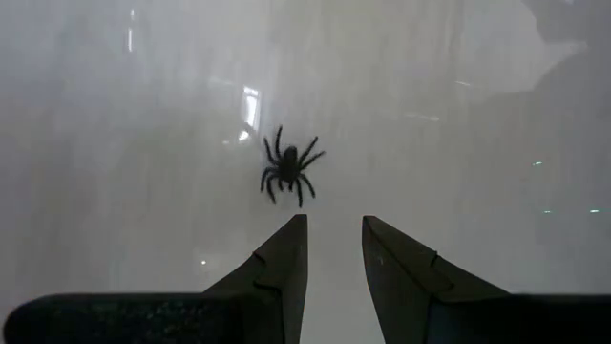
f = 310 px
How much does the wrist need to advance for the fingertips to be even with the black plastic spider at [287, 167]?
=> Approximately 3.7 cm.
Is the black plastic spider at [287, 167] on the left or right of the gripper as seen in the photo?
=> Left, I think.
